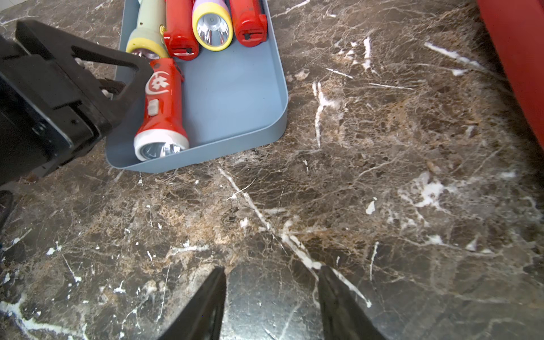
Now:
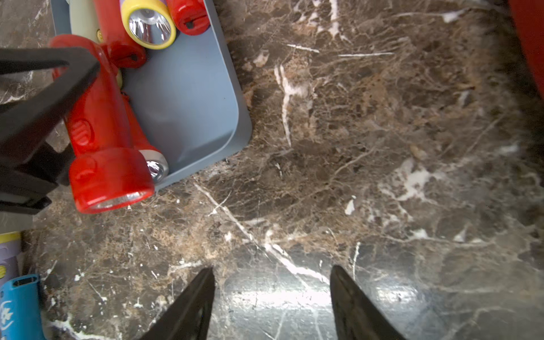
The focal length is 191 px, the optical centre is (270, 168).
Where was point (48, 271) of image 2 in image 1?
[15, 240]
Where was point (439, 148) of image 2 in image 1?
[451, 166]
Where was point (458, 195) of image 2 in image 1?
[468, 208]
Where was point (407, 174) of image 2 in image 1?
[424, 184]
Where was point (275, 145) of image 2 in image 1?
[305, 144]
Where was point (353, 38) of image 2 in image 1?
[382, 73]
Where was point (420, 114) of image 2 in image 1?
[435, 137]
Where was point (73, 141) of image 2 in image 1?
moved
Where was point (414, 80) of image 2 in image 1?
[430, 111]
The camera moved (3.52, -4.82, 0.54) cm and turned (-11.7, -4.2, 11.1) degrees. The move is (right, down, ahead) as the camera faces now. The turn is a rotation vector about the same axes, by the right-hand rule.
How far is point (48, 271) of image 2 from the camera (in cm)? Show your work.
Match in image 1: (15, 240)
Lens distortion: small, but non-square pixels can throw off triangulation
Depth by eye ~ 27.3 cm
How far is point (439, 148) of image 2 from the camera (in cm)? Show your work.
Match in image 1: (451, 166)
Lens distortion: small
Corrected for the turn = (451, 166) rotated by (11.7, 4.2, -11.1) degrees = (480, 84)
Shift in y = 84 - 148 = -64 px
Pixels from centre = 84 - 168 = -84 px
Depth = (focal length * move down - pixels from centre * move ahead) / shift = (191 * (-4.82) - (-84) * 0.54) / (-64) = (-920.62 - (-45.36)) / (-64) = -875.26 / (-64) = 13.7 cm
